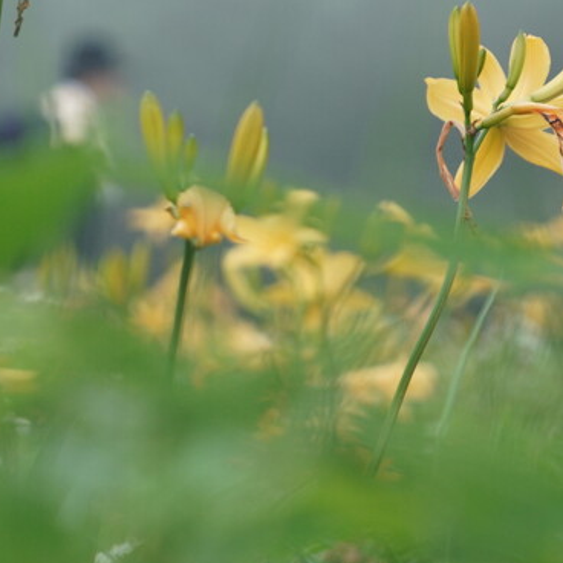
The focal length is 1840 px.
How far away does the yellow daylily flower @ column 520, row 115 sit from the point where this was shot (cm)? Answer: Relative to the camera, the yellow daylily flower @ column 520, row 115 sits at a depth of 99.6 centimetres.
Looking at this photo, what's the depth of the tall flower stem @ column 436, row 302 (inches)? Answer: The depth of the tall flower stem @ column 436, row 302 is 34.9 inches.
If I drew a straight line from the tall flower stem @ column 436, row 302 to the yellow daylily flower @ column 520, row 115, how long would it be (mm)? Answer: The tall flower stem @ column 436, row 302 and the yellow daylily flower @ column 520, row 115 sit about 157 millimetres from each other.
